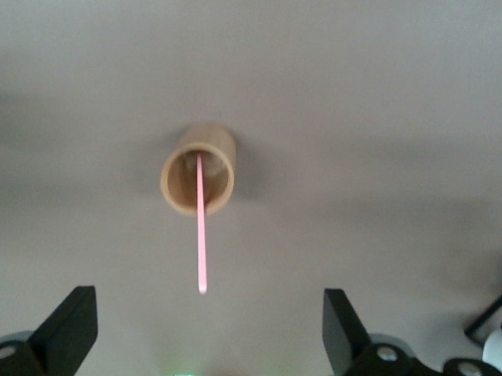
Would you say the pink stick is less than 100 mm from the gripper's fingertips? no
